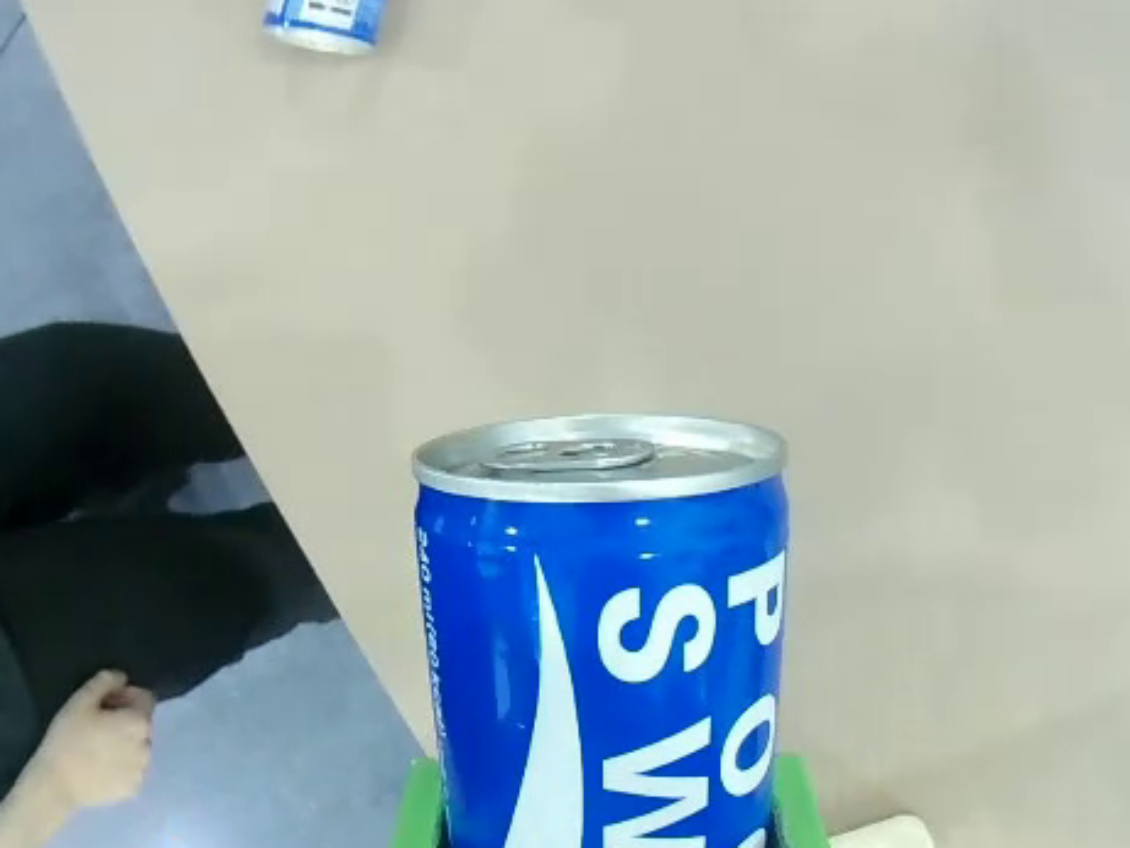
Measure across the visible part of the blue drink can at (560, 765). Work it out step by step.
Physical size ≈ 4.4 cm
Edges: (445, 769), (771, 760)
Size in pixels = √((771 − 445)² + (769 − 760)²) = 326 px
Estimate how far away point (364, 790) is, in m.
1.631
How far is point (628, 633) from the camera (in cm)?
10.2
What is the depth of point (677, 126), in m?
0.358
